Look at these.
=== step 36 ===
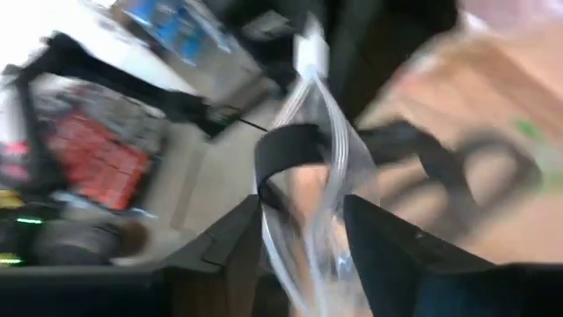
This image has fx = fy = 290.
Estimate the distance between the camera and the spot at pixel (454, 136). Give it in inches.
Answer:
12.2
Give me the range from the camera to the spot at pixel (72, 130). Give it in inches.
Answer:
127.6
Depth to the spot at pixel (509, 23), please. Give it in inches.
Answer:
13.4
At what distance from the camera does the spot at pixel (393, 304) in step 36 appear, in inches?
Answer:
2.9
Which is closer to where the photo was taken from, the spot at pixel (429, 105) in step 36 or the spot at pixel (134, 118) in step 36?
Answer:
spot at pixel (429, 105) in step 36
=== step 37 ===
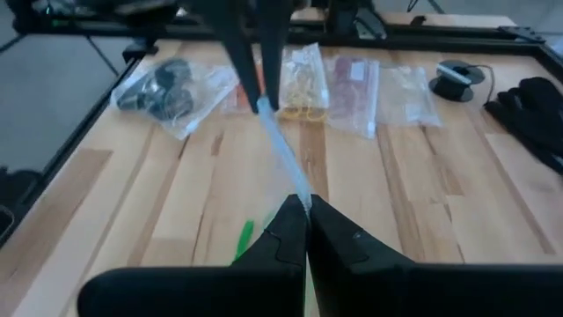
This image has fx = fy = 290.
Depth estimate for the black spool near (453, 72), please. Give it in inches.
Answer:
17.2
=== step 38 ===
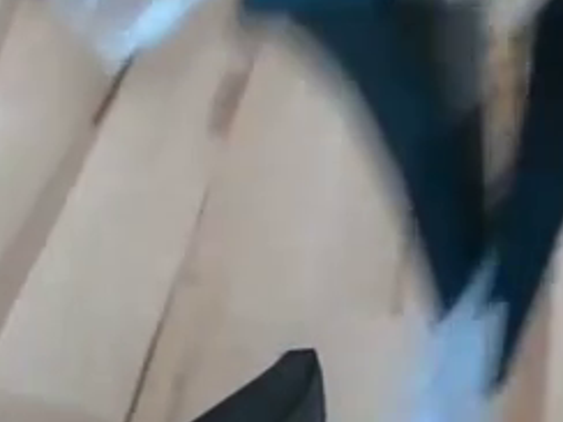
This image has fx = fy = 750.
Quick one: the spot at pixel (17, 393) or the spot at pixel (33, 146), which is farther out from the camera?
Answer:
spot at pixel (33, 146)
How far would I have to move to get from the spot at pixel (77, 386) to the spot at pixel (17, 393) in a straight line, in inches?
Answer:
0.6
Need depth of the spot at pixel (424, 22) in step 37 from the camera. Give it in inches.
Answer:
25.0
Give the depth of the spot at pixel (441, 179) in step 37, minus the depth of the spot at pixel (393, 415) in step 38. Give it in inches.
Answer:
4.2
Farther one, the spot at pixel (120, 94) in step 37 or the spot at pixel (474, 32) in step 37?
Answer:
spot at pixel (474, 32) in step 37
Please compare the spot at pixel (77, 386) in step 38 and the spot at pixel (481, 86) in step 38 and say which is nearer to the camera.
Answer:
spot at pixel (481, 86) in step 38
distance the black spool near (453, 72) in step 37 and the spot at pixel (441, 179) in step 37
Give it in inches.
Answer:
7.9
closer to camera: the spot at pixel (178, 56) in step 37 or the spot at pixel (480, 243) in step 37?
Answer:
spot at pixel (480, 243) in step 37
